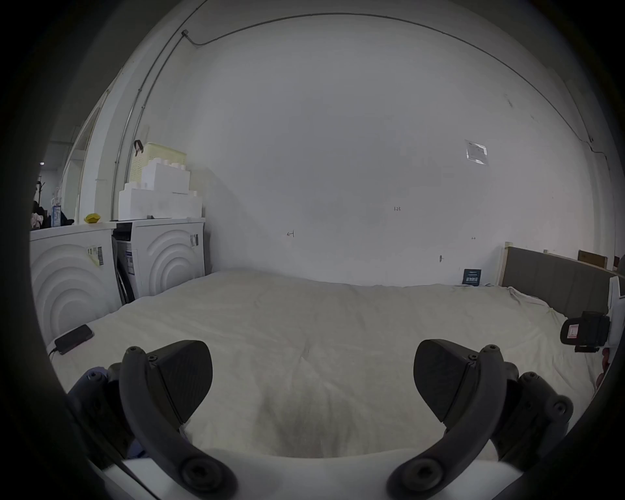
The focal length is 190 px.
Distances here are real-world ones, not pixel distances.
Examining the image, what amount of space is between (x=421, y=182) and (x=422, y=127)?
0.41 meters

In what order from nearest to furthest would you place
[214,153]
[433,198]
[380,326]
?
[380,326], [433,198], [214,153]

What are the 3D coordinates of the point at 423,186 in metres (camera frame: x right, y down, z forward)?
(0.692, -0.404, 0.980)

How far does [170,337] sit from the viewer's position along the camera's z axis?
15.08 inches

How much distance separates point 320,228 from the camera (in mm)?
1115

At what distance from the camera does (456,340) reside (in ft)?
1.41

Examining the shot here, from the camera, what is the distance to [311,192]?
109.6 centimetres

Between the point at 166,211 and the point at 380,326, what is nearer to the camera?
the point at 380,326

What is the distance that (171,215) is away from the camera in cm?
85.6

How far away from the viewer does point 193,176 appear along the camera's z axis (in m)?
1.21

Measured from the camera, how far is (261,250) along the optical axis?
3.920ft

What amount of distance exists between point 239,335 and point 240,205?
3.092 feet

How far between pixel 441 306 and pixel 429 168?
0.83 meters

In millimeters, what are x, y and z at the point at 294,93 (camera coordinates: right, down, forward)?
(-136, -1134, 1014)

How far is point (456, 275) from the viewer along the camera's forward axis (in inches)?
39.91

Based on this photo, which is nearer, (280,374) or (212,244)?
(280,374)

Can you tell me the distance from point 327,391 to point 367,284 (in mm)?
866

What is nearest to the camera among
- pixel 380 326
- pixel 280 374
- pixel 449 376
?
pixel 449 376

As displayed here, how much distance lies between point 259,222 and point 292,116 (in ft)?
2.53

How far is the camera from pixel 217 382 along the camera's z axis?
28.9 cm

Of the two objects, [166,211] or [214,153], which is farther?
[214,153]

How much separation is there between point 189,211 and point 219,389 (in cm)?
109.9

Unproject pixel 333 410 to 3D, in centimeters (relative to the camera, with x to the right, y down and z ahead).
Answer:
(3.8, 29.7, 25.9)
